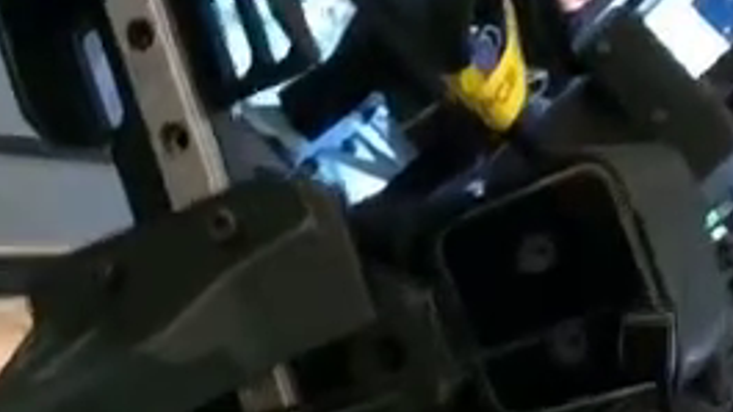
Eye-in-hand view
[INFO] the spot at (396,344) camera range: 7.1 in
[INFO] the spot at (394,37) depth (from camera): 93.1 in
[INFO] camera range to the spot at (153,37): 7.5 in
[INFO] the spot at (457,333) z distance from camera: 7.2 in
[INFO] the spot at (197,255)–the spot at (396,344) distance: 1.6 in
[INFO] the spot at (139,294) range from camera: 6.9 in
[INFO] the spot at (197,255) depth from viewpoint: 6.9 in
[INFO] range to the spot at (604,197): 6.9 in
